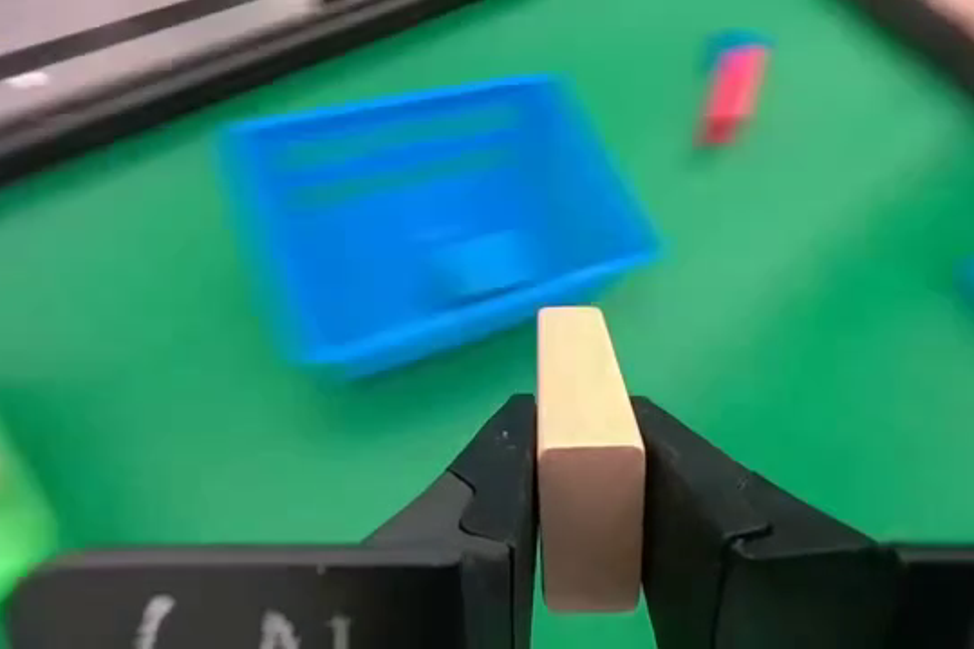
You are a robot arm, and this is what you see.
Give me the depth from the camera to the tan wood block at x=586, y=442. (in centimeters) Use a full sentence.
Seen from the camera, the tan wood block at x=586, y=442 lies at a depth of 8.1 cm.
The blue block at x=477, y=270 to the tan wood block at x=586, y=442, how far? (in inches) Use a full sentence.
Between the blue block at x=477, y=270 and the tan wood block at x=586, y=442, the distance is 8.1 in.
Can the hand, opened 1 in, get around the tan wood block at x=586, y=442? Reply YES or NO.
YES.
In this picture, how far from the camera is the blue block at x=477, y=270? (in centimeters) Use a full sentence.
In camera coordinates, the blue block at x=477, y=270 has a depth of 28.0 cm.
